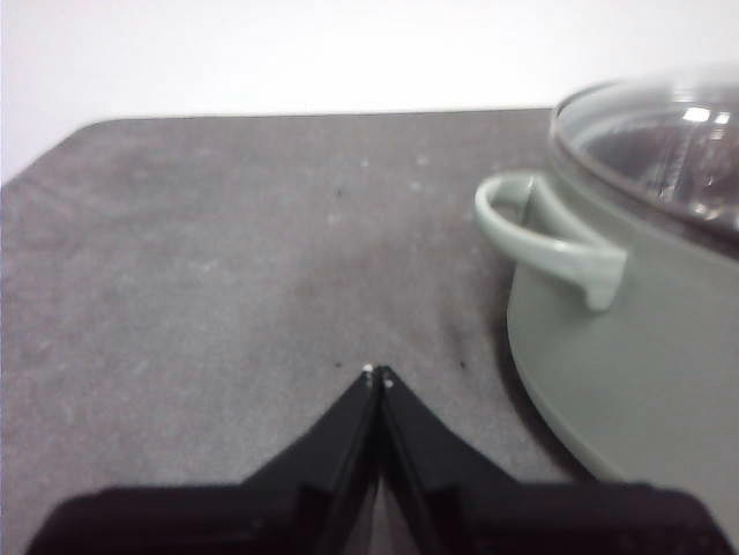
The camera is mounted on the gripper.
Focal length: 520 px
[request] If you stretched a string from the pot @ <624, 335> straight to the point at <305, 372>, how long would it be (mm)?
[reply] Roughly 177 millimetres.
[request] Find the real distance, not the image one, between the point at <698, 260> and the point at <426, 385>. In mm, please.
[reply] Roughly 165 millimetres.
[request] The point at <426, 385> vs the point at <387, 90>, which is nearer the lens?
[reply] The point at <426, 385>.
[request] Please report the distance between the lens and the pot @ <624, 335>. In mm, please.
[reply] Roughly 195 millimetres.
[request] Along the viewing direction, how far away is the point at <189, 102> (mm)?
[reply] Roughly 729 millimetres.
[request] Tell me the distance from the camera to the point at <698, 260>. In mm, please.
[reply] Roughly 165 millimetres.
[request] Which one is deeper in the image, the point at <703, 276> or the point at <305, 372>?
[reply] The point at <305, 372>.
[request] Checking: how far is the point at <371, 467> from my camera right now (mm)?
[reply] Roughly 108 millimetres.
